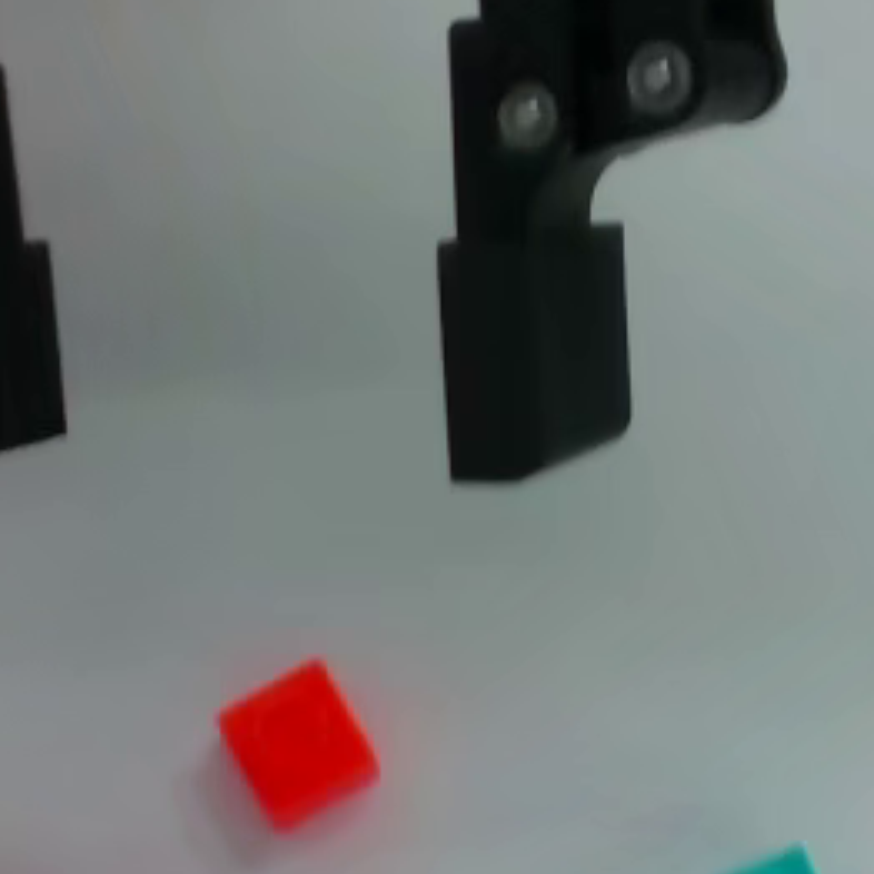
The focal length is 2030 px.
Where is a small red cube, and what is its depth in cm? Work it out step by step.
Pixel: (305, 755)
Opposite edges: (264, 687), (333, 805)
Size in pixels = sqrt((333 - 264)^2 + (805 - 687)^2) = 137 px
True size: about 1.7 cm
Distance from the camera = focal length * true size / size in pixels = 2030 * 1.7 / 137 = 25.2 cm
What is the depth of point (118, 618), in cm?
27.0
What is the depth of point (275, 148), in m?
0.295
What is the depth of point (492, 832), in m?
0.260
